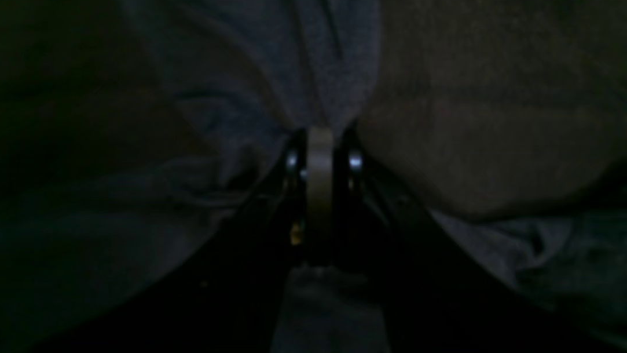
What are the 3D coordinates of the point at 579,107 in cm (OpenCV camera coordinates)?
(12.8, -3.3, 14.5)

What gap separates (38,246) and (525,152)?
0.786ft

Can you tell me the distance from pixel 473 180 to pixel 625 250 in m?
0.084

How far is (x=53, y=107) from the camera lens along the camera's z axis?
0.148 m

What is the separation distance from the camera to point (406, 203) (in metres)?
0.079

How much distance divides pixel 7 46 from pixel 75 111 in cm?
3.7

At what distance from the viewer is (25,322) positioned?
0.164 meters

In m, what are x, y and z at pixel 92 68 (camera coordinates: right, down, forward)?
(-0.097, -0.048, 0.145)

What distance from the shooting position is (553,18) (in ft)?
0.449

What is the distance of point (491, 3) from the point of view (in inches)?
5.34

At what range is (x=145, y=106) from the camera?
0.473 ft

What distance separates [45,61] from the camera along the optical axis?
0.143 meters

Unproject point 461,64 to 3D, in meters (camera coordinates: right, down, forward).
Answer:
(0.068, -0.051, 0.141)

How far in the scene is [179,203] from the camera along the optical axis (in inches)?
5.90

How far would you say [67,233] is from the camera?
15.6 cm

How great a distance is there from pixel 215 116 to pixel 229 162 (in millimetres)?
21

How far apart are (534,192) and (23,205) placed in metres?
0.244

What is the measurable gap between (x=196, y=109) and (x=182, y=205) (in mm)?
44
